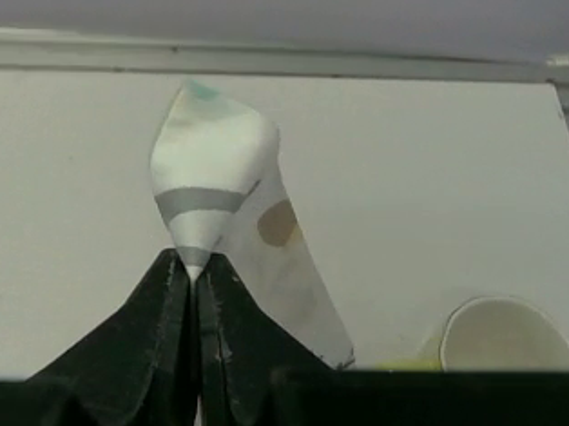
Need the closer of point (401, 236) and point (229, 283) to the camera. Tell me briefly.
Closer: point (229, 283)

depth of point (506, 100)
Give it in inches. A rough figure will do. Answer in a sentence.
I'd estimate 26 inches.

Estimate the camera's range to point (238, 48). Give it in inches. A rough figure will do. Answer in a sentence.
I'd say 26 inches.

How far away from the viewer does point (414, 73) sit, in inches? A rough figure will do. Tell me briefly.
Close to 27 inches.

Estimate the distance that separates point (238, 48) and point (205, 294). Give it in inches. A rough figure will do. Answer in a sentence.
They're about 23 inches apart.

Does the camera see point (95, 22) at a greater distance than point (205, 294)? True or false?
True.

